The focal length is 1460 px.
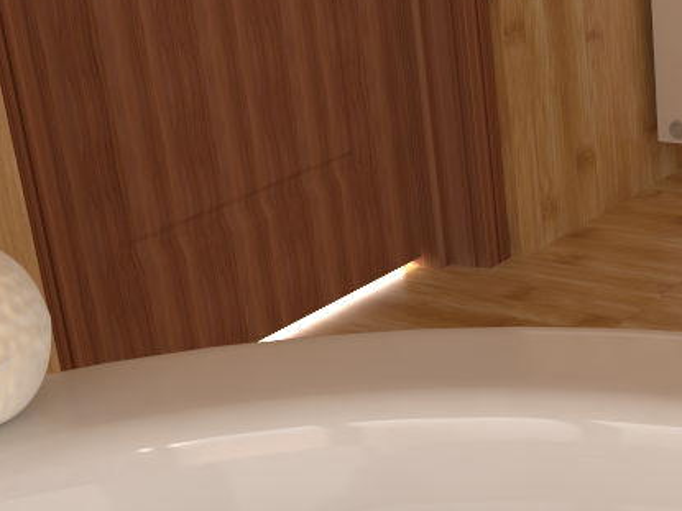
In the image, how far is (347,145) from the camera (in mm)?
2555

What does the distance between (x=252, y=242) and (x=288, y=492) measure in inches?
71.6

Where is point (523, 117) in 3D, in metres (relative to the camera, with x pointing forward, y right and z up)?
(2.67, 0.34, 0.25)

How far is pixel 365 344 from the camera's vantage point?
641 millimetres

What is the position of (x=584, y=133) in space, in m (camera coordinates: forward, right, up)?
(2.83, 0.48, 0.24)

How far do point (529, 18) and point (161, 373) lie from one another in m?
2.10

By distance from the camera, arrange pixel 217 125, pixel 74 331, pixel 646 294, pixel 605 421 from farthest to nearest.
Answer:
1. pixel 646 294
2. pixel 217 125
3. pixel 74 331
4. pixel 605 421

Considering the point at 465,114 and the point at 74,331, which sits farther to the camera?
the point at 465,114

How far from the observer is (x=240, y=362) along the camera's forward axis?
0.64m

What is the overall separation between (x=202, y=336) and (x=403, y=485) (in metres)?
1.78

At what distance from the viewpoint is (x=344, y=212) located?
101 inches

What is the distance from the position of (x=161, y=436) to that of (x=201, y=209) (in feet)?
5.70

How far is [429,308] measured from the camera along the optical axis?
8.36 feet

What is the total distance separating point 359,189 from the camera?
2585 mm

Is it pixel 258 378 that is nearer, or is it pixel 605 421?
pixel 605 421

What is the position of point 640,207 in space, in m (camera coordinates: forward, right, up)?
(2.92, 0.61, 0.10)

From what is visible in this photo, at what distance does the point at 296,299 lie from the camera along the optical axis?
8.21ft

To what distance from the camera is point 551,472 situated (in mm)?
571

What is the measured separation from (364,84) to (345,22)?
0.11 m

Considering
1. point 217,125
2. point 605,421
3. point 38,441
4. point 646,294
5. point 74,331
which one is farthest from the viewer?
point 646,294

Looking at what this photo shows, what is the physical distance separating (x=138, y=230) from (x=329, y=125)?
0.44 metres

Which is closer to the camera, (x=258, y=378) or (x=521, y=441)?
(x=521, y=441)

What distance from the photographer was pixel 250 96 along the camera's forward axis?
7.77 feet
